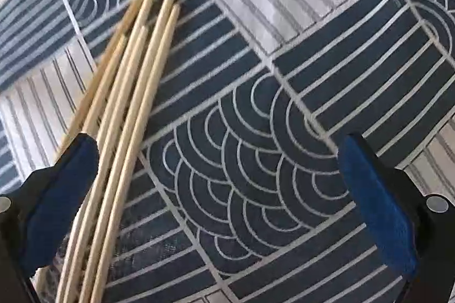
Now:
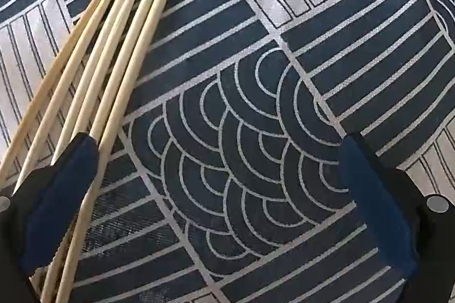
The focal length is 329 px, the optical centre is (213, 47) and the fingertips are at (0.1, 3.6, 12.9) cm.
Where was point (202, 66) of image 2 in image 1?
[205, 94]
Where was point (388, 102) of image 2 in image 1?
[377, 114]
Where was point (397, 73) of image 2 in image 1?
[385, 86]
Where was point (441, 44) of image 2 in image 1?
[431, 52]
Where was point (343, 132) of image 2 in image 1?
[333, 144]
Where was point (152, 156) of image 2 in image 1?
[167, 174]
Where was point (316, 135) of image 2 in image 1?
[307, 149]
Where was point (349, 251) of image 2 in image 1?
[346, 251]
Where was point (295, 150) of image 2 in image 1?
[288, 164]
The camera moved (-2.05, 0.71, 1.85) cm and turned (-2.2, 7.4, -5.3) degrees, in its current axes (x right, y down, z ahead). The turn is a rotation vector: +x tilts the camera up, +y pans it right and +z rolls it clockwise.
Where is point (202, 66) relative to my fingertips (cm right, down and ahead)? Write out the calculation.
In image 1: (205, 94)
Lens distortion: small
With the camera's turn undone = (205, 94) rotated by (2.2, -7.4, 5.3) degrees = (159, 79)
Shift in x = 159 - 202 = -43 px
Pixels from centre = 159 - 213 = -54 px
Depth = (focal length * move right - pixels from centre * move ahead) / shift = (329 * (-2.05) - (-54) * 1.85) / (-43) = (-674.45 - (-99.9)) / (-43) = -574.55 / (-43) = 13.4 cm
Right of the camera = (x - centre x) * depth / focal length = (202 - 213) * 13.4 / 329 = -0.4 cm
Down from the camera = (y - centre y) * depth / focal length = (66 - 47) * 13.4 / 329 = 0.8 cm
From the fingertips = (right, down, depth) - fingertips = (-0.4, 0.8, 13.4) - (0.1, 3.6, 12.9) = (-0.5, -2.8, 0.5) cm
Between the fingers? no
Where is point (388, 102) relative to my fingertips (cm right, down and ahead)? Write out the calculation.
In image 1: (377, 114)
Lens distortion: noticeable, but triangulation still works here
With the camera's turn undone = (377, 114) rotated by (2.2, -7.4, 5.3) degrees = (320, 110)
Shift in x = 320 - 388 = -68 px
Pixels from centre = 320 - 213 = 107 px
Depth = (focal length * move right - pixels from centre * move ahead) / shift = (329 * (-2.05) - 107 * 1.85) / (-68) = (-674.45 - 197.95) / (-68) = -872.4 / (-68) = 12.8 cm
Right of the camera: about 7.6 cm
Down from the camera: about 2.4 cm
From the fingertips = (right, down, depth) - fingertips = (7.6, 2.4, 12.8) - (0.1, 3.6, 12.9) = (7.5, -1.2, -0.1) cm
Between the fingers? no
